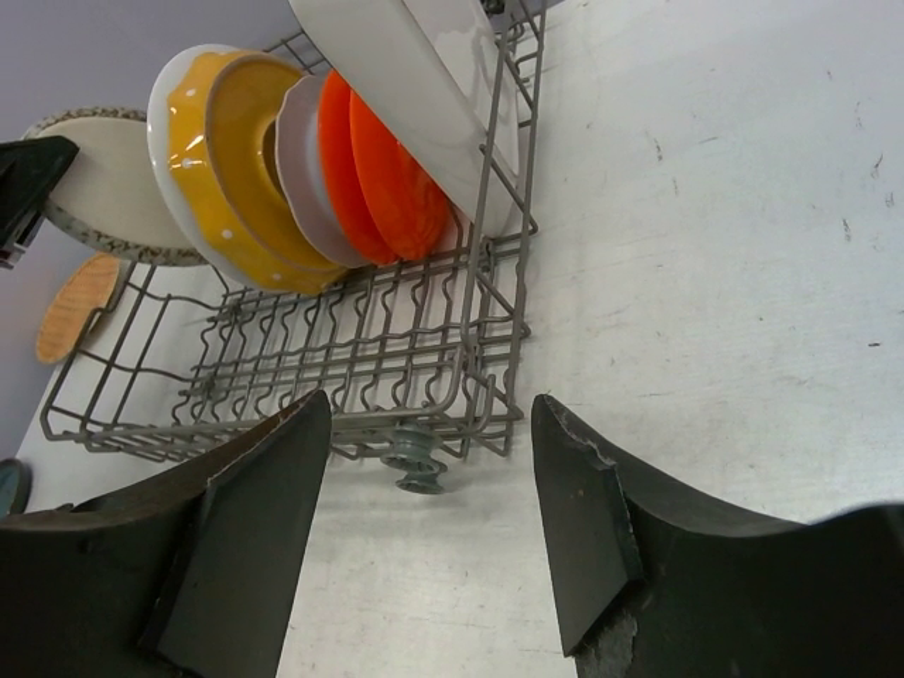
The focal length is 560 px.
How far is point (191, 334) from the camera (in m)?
0.600
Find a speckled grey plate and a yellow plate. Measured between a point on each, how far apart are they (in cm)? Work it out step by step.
Speckled grey plate: at (108, 204), depth ≈ 38.7 cm
Yellow plate: at (221, 154), depth ≈ 36.9 cm
Difference across the image ≈ 9.3 cm
Depth difference = 38.7 - 36.9 = 1.8 cm
Distance = √(difference across the image² + depth difference²) = √(9.3² + 1.8²) = 9.5 cm
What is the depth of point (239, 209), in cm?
37.5
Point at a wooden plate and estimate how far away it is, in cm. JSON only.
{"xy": [89, 288], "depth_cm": 79.8}
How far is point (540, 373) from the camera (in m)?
0.353
